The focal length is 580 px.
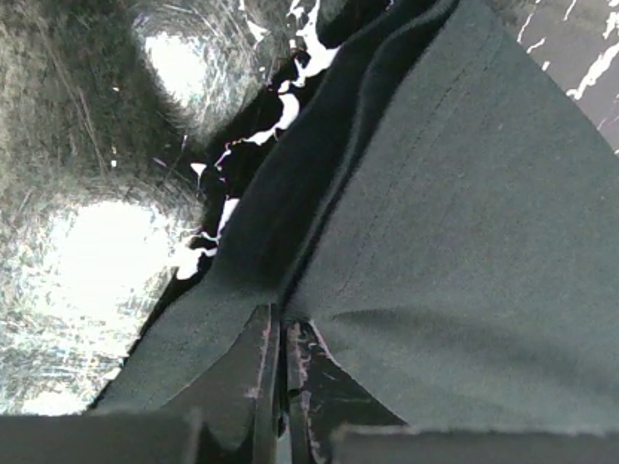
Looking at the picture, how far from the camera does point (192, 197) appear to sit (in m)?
0.160

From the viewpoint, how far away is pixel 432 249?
0.647 feet

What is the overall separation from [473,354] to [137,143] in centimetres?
16.5

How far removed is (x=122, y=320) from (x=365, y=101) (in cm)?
9.5

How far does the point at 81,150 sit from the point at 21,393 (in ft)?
0.267

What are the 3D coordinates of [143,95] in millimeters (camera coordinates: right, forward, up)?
(-41, 141, 33)

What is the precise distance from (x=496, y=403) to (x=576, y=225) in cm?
9.2

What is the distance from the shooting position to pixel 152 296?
6.77 inches

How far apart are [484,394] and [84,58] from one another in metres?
0.215

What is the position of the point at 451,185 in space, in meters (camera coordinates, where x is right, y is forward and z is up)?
(0.046, 0.188, 0.015)

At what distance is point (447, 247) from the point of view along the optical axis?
0.201 metres

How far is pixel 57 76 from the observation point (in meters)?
0.131

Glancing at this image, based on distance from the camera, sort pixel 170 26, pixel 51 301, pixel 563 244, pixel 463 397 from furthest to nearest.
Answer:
pixel 463 397 > pixel 563 244 > pixel 51 301 > pixel 170 26

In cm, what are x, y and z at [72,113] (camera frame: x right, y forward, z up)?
(-5.6, 13.6, 2.8)

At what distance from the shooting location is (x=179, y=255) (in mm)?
168

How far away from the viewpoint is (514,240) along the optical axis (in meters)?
0.216

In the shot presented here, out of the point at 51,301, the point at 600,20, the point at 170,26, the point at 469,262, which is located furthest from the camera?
the point at 469,262

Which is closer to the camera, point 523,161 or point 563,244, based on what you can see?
point 523,161

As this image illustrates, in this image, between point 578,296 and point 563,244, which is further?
point 578,296

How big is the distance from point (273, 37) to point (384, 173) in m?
0.051

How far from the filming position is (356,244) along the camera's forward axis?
177mm

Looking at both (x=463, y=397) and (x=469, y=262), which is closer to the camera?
(x=469, y=262)

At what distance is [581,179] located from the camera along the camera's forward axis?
0.712ft
